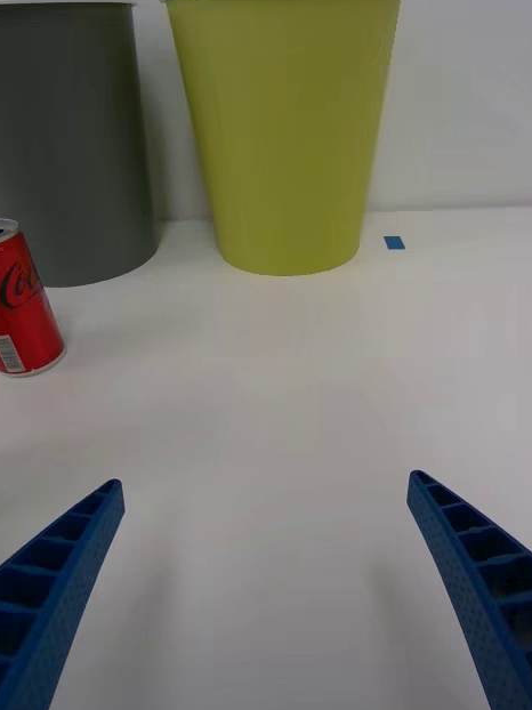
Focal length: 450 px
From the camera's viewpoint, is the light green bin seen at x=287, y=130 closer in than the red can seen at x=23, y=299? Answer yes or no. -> no
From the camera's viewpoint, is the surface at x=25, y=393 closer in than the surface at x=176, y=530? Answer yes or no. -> no
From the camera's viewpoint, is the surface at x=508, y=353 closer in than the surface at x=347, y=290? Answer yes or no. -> yes
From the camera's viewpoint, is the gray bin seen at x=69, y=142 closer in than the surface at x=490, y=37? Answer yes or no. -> yes
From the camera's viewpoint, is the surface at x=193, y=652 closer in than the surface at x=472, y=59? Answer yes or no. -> yes
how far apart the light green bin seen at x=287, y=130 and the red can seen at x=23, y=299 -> 24.2 cm
